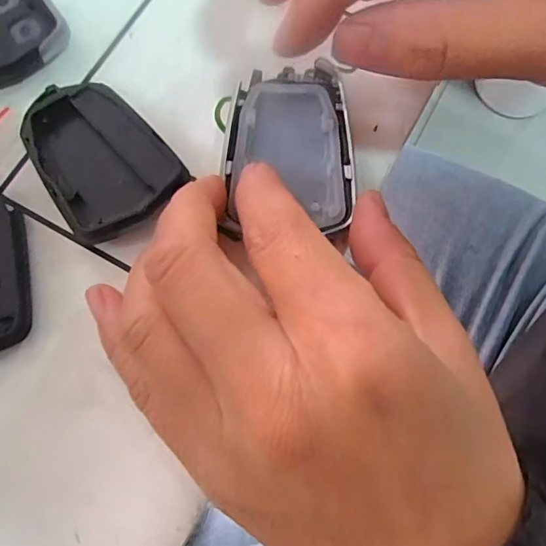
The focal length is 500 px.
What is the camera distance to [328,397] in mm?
96

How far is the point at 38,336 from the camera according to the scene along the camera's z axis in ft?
0.477

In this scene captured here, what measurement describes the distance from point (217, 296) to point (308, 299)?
0.020 m

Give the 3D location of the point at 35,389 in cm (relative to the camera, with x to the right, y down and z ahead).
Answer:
(-6.8, 3.3, 14.3)

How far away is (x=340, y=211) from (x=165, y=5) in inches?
3.94

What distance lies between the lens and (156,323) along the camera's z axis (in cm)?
11.3

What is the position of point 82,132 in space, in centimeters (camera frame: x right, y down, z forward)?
(-6.1, -4.5, 15.8)

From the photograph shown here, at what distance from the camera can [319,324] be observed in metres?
0.101

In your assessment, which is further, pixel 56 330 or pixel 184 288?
pixel 56 330

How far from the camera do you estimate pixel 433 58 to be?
12.3 centimetres

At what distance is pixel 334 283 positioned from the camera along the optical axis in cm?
10.6

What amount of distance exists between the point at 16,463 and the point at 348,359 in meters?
0.102

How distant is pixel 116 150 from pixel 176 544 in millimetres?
118

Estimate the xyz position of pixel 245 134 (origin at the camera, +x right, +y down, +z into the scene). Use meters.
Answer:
(-0.009, -0.044, 0.159)

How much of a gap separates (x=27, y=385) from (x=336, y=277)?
97 millimetres

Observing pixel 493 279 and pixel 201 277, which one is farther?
pixel 493 279

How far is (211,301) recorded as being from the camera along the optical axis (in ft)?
0.352

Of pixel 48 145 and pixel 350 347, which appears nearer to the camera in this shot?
pixel 350 347

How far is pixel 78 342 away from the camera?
0.479 ft

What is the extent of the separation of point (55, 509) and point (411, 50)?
0.153 meters

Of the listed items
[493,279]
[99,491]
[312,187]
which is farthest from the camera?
[493,279]

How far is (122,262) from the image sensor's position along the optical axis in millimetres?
154

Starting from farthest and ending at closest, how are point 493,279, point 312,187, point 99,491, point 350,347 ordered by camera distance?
1. point 493,279
2. point 312,187
3. point 99,491
4. point 350,347
